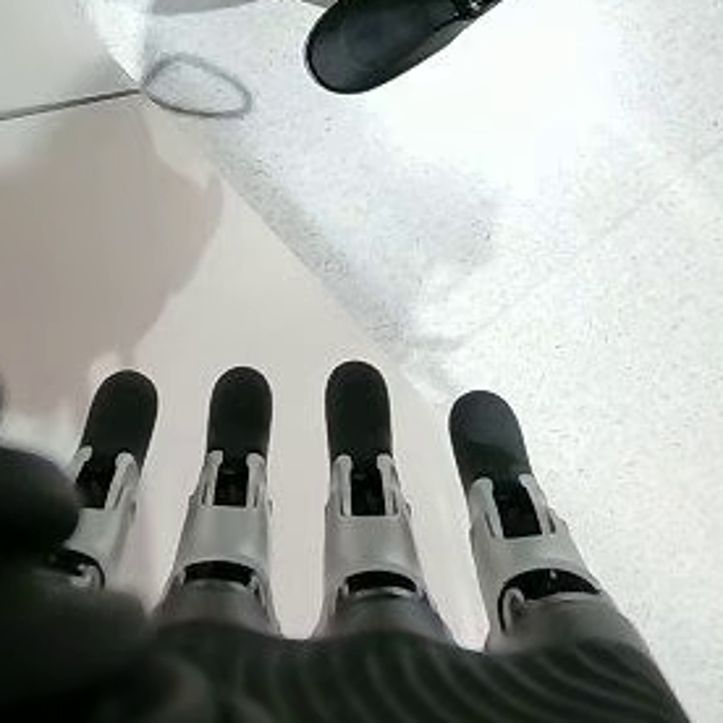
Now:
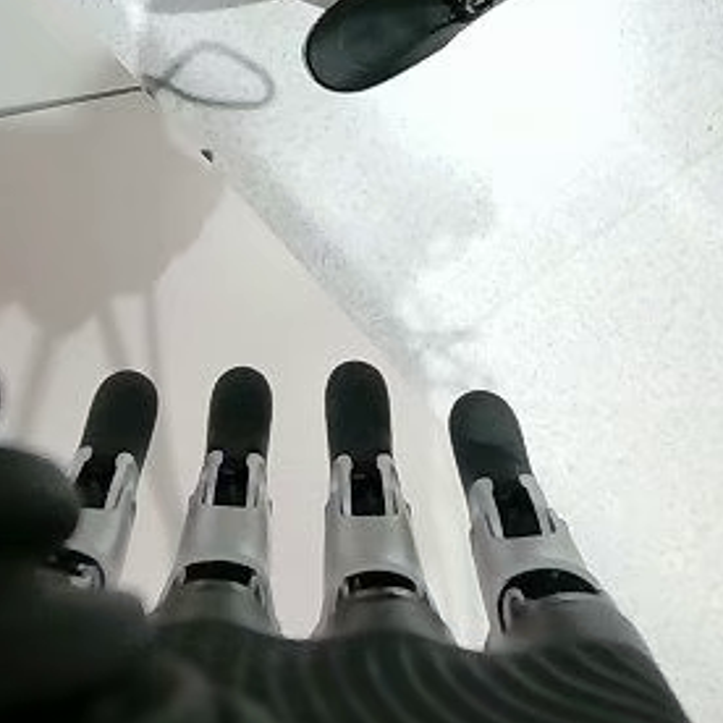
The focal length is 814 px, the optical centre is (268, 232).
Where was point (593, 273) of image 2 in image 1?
[599, 272]
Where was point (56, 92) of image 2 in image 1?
[57, 95]
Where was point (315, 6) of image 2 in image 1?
[315, 6]
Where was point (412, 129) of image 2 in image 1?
[415, 129]
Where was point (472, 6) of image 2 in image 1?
[477, 2]
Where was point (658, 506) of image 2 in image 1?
[668, 507]
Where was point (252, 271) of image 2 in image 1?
[259, 275]
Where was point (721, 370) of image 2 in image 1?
out of view
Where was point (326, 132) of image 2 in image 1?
[327, 134]
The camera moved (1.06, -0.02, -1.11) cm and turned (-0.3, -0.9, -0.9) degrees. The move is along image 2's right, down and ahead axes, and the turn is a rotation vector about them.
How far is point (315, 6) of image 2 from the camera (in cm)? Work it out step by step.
Match in image 1: (315, 6)
Lens distortion: small
Corrected for the turn = (315, 6) rotated by (0.3, 0.9, 0.9) degrees = (332, 2)
Shift in x = 332 − 315 = 17 px
Pixels from centre = 332 − 268 = 64 px
Depth = (focal length × move right − pixels from centre × move ahead) ÷ shift = (814 × 1.06 − 64 × (-1.11)) ÷ 17 = (862.84 − (-71.04)) ÷ 17 = 933.88 ÷ 17 = 54.9 cm
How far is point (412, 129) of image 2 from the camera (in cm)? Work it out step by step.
Match in image 1: (415, 129)
Lens distortion: small
Corrected for the turn = (415, 129) rotated by (0.3, 0.9, 0.9) degrees = (430, 127)
Shift in x = 430 − 412 = 18 px
Pixels from centre = 430 − 268 = 162 px
Depth = (focal length × move right − pixels from centre × move ahead) ÷ shift = (814 × 1.06 − 162 × (-1.11)) ÷ 18 = (862.84 − (-179.82)) ÷ 18 = 1042.66 ÷ 18 = 57.9 cm
